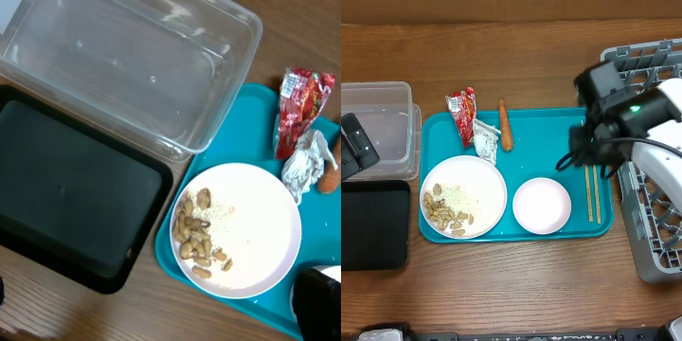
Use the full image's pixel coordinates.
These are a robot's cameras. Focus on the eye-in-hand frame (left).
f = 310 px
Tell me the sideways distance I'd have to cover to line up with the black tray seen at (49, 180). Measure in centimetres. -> Left: 13.8 cm.
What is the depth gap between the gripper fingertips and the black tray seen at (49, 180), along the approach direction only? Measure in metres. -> 0.309 m.
